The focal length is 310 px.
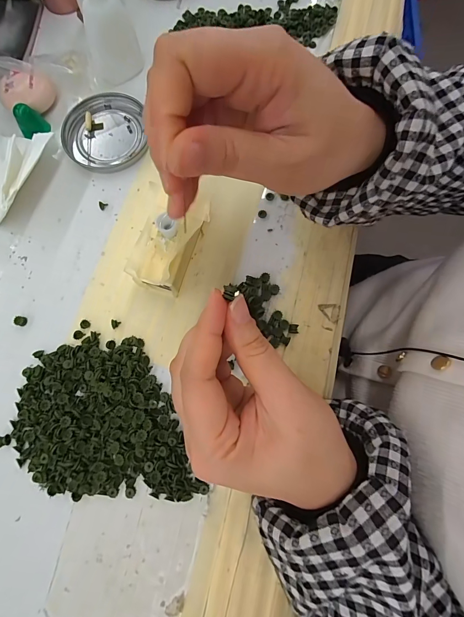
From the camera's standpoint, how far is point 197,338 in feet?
0.502

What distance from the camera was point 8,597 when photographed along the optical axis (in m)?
0.213

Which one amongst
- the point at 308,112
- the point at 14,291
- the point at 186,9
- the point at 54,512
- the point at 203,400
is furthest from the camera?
the point at 186,9

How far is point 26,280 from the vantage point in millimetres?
242

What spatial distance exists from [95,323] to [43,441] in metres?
0.085

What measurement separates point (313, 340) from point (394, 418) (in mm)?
73

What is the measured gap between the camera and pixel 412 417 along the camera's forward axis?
8.69 inches

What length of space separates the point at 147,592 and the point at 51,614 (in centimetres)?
6.1

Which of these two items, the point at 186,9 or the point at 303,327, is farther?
the point at 186,9

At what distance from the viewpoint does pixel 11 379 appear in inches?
8.99

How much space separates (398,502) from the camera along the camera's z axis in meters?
0.160

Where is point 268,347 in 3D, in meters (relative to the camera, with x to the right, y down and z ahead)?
(0.017, 0.019, 0.166)

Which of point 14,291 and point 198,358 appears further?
point 14,291

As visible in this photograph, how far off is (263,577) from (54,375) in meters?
0.186

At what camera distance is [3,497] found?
0.217 metres

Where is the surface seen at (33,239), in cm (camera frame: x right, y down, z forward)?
(-16.8, -5.9, 24.7)

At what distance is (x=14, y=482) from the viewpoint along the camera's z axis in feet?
0.715

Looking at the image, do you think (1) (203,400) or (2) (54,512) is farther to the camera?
(2) (54,512)

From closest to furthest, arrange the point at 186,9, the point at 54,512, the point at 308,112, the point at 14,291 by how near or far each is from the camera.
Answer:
the point at 308,112, the point at 54,512, the point at 14,291, the point at 186,9

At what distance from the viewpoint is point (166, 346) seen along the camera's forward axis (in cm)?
24.0

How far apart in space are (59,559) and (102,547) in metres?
0.029

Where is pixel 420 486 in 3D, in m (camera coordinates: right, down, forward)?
(0.107, 0.100, 0.203)
